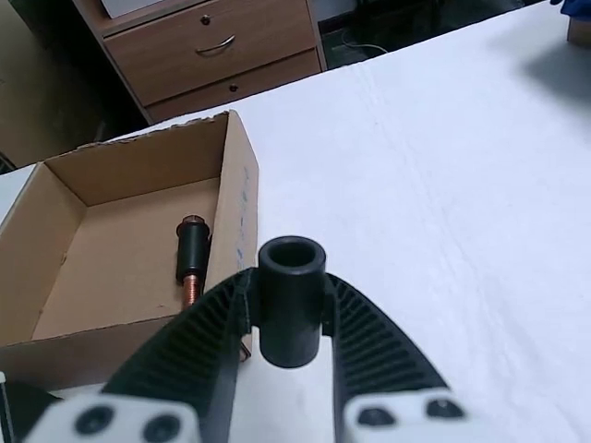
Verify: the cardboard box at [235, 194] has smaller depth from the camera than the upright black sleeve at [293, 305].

No

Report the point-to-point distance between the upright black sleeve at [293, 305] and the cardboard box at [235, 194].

They're about 12.2 centimeters apart.

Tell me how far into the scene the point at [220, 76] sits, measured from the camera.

It's roughly 91.0 centimeters from the lens.

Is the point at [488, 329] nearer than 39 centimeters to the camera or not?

Yes

